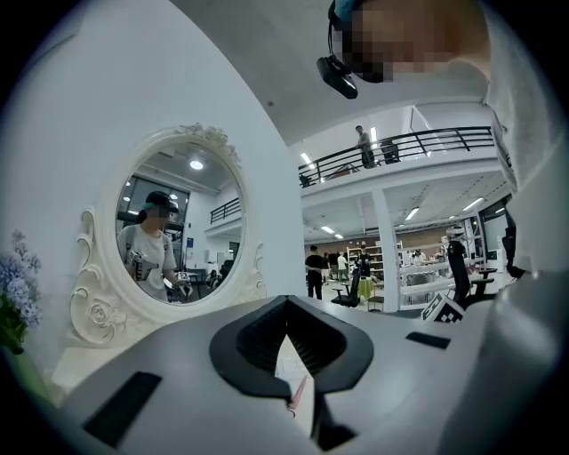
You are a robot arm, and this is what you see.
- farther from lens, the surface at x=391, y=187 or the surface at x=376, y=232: the surface at x=376, y=232
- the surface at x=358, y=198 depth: 2.7m
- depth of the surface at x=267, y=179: 0.7m
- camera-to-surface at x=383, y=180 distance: 2.3m
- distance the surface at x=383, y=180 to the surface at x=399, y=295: 2.2m
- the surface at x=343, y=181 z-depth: 2.7m
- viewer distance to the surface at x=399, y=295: 1.8m
